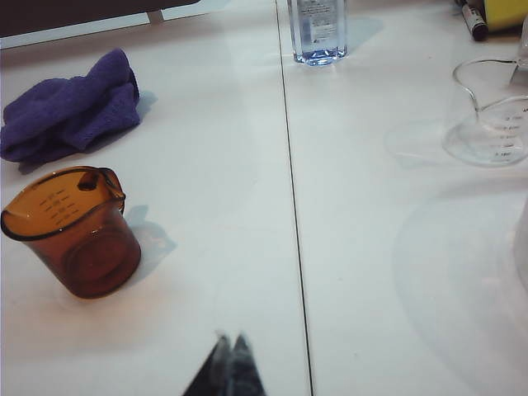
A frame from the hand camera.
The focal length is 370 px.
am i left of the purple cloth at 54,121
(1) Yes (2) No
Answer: 2
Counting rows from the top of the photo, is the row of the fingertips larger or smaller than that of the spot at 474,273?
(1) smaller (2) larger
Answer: 2
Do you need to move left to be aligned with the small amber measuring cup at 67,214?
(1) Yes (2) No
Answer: 1
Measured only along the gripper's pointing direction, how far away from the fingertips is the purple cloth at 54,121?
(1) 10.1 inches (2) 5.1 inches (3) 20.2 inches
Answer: 1
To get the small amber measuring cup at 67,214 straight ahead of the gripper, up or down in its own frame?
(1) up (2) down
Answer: 2
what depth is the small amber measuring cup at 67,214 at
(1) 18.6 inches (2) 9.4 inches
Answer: 2
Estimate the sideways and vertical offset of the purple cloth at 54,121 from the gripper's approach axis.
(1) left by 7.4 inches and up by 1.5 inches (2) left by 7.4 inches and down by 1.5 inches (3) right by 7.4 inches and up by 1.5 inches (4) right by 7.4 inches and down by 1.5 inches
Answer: 2
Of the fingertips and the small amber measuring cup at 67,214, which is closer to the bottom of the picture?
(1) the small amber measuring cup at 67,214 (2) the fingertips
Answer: 2
